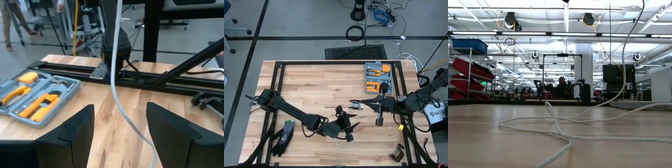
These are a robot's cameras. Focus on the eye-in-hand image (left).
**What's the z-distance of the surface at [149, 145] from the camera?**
About 33.1 cm from the camera.

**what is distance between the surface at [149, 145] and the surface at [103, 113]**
About 14.7 cm apart.

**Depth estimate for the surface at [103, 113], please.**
Depth: 42.0 cm.

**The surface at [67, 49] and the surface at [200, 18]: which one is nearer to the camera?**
Looks like the surface at [200, 18].

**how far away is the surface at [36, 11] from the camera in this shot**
Roughly 326.6 cm from the viewpoint.

